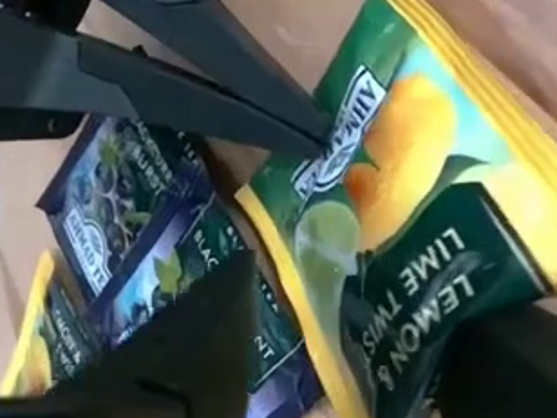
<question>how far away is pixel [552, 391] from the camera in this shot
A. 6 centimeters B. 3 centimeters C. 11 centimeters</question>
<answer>A</answer>
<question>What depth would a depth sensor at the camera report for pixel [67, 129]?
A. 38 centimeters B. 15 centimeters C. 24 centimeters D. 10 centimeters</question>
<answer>B</answer>
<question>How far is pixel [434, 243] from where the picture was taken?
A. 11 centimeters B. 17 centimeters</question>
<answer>A</answer>
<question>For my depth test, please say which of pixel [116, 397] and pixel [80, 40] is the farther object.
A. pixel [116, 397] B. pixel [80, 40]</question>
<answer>B</answer>
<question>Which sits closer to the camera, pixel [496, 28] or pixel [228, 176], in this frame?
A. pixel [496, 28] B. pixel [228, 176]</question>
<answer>A</answer>
